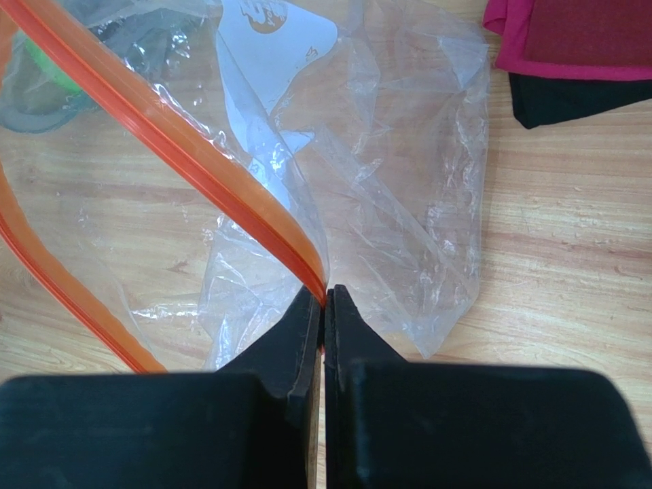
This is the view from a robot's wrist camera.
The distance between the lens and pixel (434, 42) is 286 mm.
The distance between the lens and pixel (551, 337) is 292 mm.
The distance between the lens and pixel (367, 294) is 327 mm.
